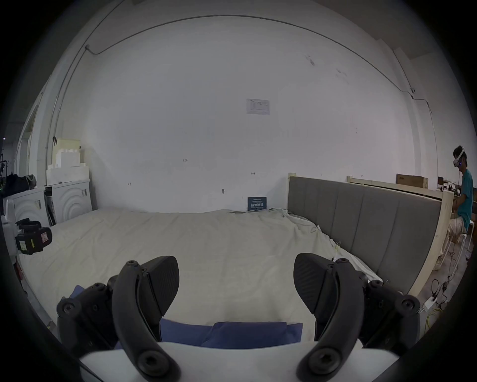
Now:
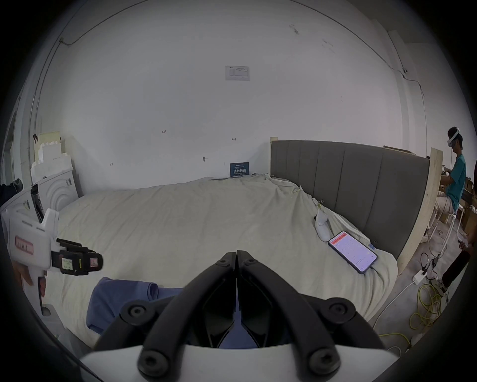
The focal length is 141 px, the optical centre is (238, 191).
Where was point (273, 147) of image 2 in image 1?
[291, 183]
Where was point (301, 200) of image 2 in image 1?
[319, 241]
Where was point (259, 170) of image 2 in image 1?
[277, 205]
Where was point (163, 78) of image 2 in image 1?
[187, 106]
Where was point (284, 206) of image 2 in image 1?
[302, 248]
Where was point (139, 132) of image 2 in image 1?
[160, 158]
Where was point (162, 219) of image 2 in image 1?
[181, 252]
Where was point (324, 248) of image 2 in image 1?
hidden
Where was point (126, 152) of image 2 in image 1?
[146, 175]
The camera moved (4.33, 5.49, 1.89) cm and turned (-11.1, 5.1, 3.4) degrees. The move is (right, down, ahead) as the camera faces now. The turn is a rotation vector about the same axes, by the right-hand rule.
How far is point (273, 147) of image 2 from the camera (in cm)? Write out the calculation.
In image 1: (291, 183)
Lens distortion: small
With the camera's turn undone = (291, 183) rotated by (11.1, -5.1, -3.4) degrees = (277, 153)
Shift in y = 153 - 147 = 6 px, too small to triangulate
Estimated depth ≈ 110.0 cm
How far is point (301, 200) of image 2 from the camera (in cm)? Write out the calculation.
In image 1: (319, 241)
Lens distortion: too large to triangulate
Estimated depth ≈ 61.7 cm
